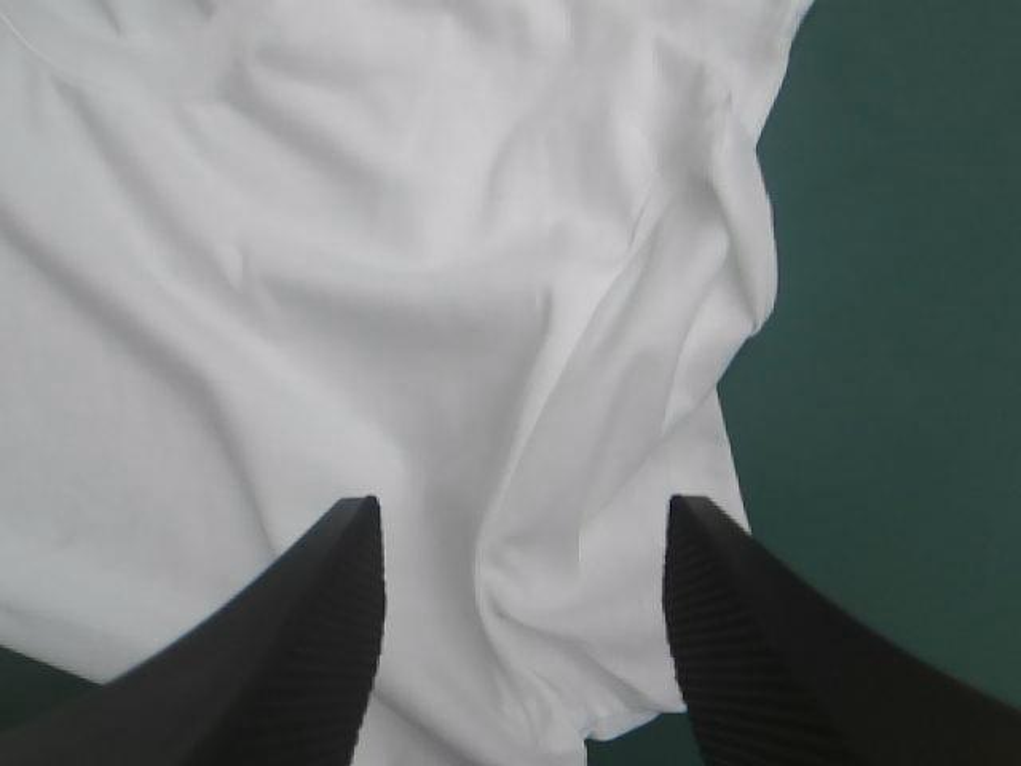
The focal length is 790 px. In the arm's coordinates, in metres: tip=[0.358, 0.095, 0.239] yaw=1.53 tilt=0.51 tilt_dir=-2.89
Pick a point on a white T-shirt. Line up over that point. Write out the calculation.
White T-shirt: pixel (431, 256)
Going straight down, the gripper lands at: (579, 493)
Error right in the image ~ -0.050 m
Error up in the image ~ 0.080 m
Image right, in the arm's axes = (cos(yaw), sin(yaw)) = (cos(1.53), sin(1.53)) = (0.041, 0.999)
Image up, in the arm's axes = (-sin(yaw), cos(yaw)) = (-0.999, 0.041)
Move = error right * image right + error up * image up = -0.050 * (0.041, 0.999) + 0.080 * (-0.999, 0.041) = (-0.082, -0.047) m
Target = tip + move = (0.358, 0.095) + (-0.082, -0.047) = (0.276, 0.048) m
Distance to move = sqrt((-0.082)**2 + (-0.047)**2) = 0.095 m
Lined up already (within 0.02 m)? 0.095 >= 0.02, so no
